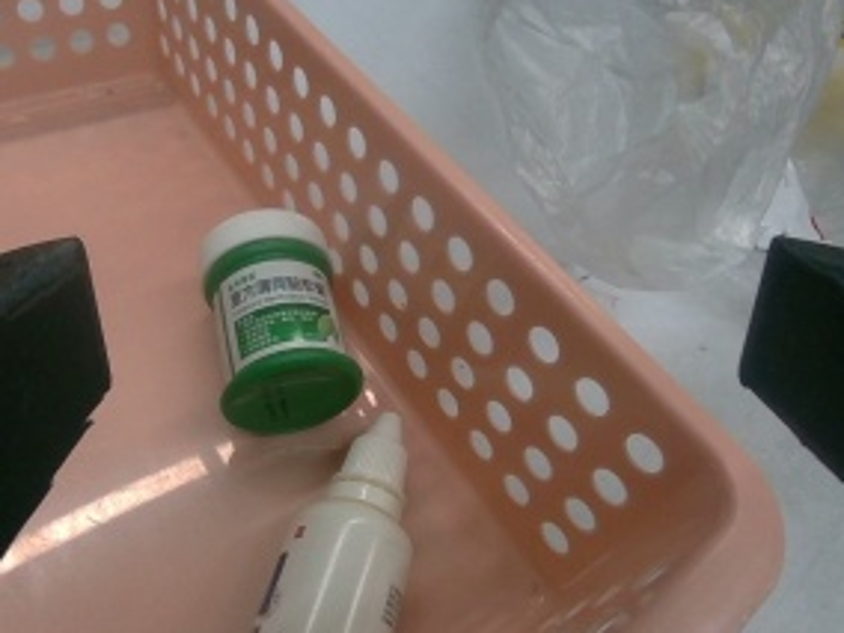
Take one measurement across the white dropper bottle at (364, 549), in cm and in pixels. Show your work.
True span ≈ 2.8 cm
Edge pixels: (297, 525), (408, 566)
Span in the image = sqrt((408 - 297)^2 + (566 - 525)^2) = 118 px
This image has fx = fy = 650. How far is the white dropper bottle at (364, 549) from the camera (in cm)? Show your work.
Distance = focal length * true span / span in the image = 650 * 2.8 / 118 = 15.4 cm
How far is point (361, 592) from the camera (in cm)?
14.1
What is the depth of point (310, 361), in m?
0.17
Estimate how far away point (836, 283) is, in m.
0.07
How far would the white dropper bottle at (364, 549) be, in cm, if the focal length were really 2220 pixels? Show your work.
Distance = focal length * true span / span in the image = 2220 * 2.8 / 118 = 52.7 cm
